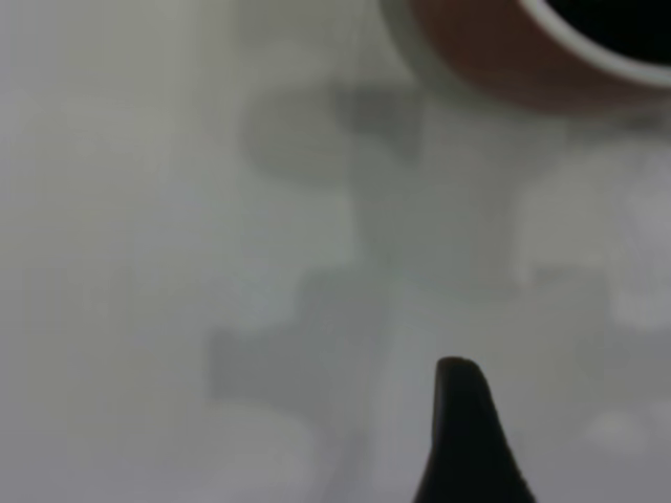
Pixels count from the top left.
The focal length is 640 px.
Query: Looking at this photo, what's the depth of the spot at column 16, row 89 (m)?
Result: 0.206 m
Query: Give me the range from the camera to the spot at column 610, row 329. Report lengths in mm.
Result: 210 mm
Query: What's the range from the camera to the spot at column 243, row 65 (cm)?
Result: 19.9 cm
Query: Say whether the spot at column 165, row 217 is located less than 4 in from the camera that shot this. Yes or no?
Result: no
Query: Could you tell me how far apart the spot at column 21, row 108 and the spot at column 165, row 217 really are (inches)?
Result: 2.2 in
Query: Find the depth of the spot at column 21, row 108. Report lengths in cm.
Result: 20.7 cm
